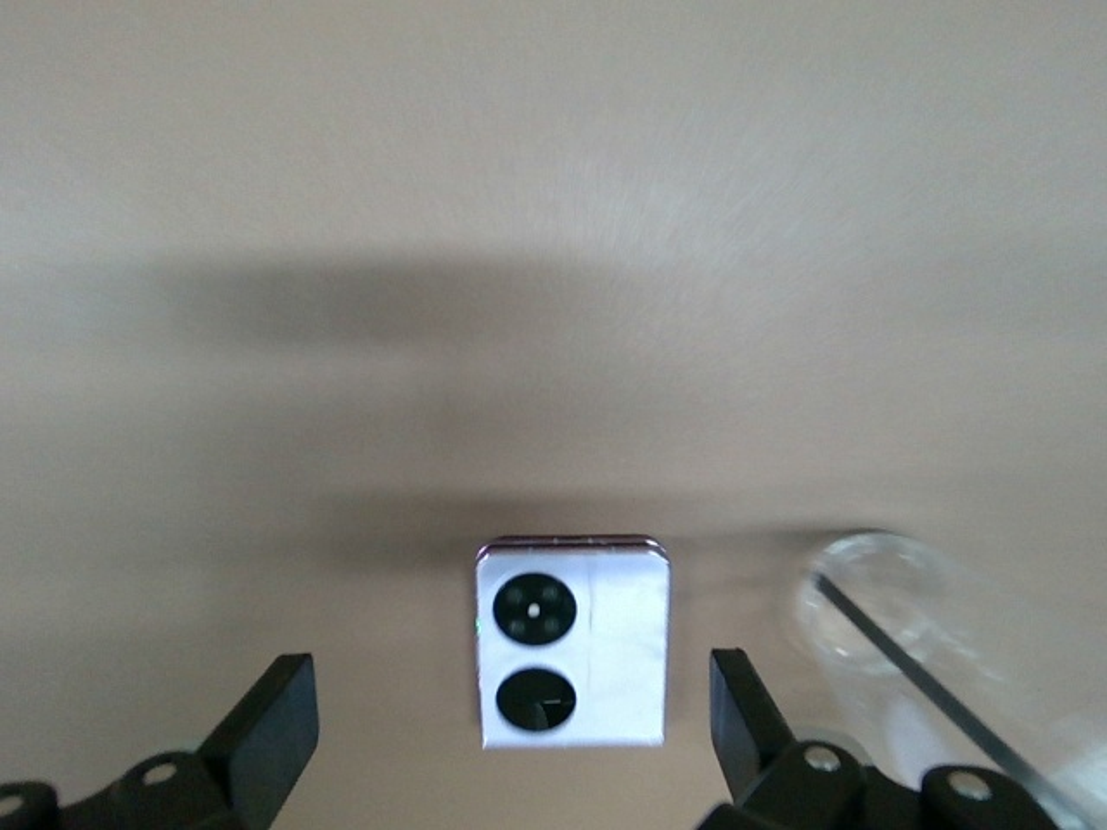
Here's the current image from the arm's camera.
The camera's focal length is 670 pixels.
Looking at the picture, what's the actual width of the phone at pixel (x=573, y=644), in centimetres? Looks like 7.3cm.
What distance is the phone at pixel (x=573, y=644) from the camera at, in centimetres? It's 25.6cm away.
